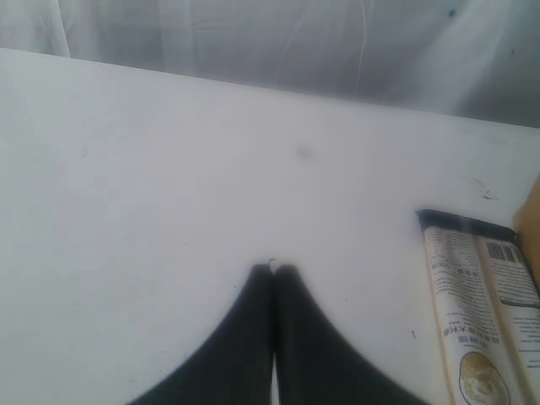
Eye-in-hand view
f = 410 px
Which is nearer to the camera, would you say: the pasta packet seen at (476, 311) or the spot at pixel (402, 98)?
The pasta packet seen at (476, 311)

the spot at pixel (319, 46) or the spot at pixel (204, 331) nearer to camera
The spot at pixel (204, 331)

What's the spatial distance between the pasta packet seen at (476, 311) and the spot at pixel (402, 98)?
55.3 cm

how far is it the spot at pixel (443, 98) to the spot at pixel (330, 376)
79.8 cm

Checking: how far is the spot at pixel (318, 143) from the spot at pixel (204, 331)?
33.2 cm

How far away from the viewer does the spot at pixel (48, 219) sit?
37.3 cm

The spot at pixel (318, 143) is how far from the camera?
56.4 cm

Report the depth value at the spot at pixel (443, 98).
77.5 cm

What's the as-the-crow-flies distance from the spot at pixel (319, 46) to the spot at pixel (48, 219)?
55.8 cm

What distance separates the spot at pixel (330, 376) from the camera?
6.6 cm

